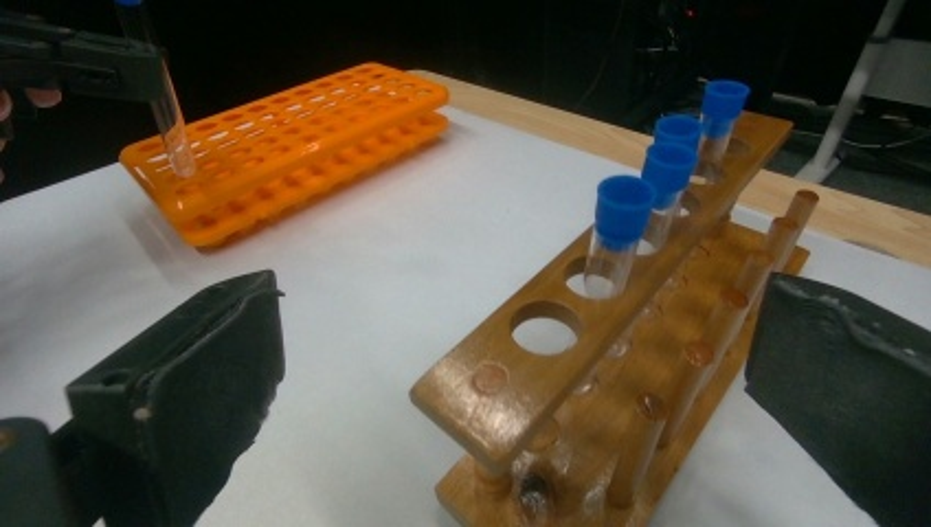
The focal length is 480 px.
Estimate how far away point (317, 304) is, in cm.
29.2
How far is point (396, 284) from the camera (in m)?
0.30
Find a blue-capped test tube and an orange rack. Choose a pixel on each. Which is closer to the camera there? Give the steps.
Blue-capped test tube: pixel (624, 192), depth ≈ 14.2 cm
Orange rack: pixel (295, 143), depth ≈ 35.4 cm
Compare the depths: 14.2 < 35.4
Closer: blue-capped test tube
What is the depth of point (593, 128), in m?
0.48
